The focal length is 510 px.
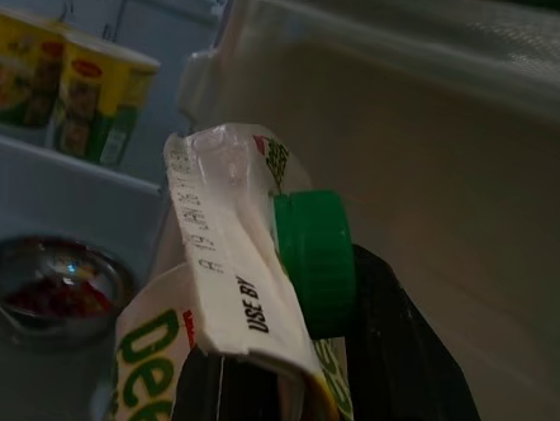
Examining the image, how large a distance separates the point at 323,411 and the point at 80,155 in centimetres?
42.7

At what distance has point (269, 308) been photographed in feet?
0.233

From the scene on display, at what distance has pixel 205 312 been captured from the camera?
6.6 cm

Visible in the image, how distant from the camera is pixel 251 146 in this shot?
10.4cm

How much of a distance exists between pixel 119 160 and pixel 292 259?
0.426 meters

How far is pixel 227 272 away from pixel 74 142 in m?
0.419

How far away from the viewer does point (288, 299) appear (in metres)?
0.075

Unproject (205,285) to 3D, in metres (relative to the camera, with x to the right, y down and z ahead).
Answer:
(-0.010, 0.010, 0.068)

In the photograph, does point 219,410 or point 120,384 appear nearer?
point 219,410

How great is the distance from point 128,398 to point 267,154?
0.065 m

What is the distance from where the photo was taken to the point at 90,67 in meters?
0.423

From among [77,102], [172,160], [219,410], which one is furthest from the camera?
[77,102]

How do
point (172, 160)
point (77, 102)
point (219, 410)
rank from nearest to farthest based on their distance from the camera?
point (219, 410) → point (172, 160) → point (77, 102)

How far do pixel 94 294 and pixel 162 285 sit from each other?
1.546 ft

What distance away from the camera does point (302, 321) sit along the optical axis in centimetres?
7.4

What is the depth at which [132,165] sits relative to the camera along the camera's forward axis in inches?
19.16

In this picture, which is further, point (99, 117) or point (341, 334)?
point (99, 117)

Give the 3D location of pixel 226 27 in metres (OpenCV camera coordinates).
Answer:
(-0.025, -0.084, 0.225)

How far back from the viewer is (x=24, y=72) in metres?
0.454

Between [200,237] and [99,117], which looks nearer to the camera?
[200,237]

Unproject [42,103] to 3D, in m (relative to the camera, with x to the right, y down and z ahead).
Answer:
(-0.232, -0.104, 0.476)

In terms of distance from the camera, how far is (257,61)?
0.231 metres
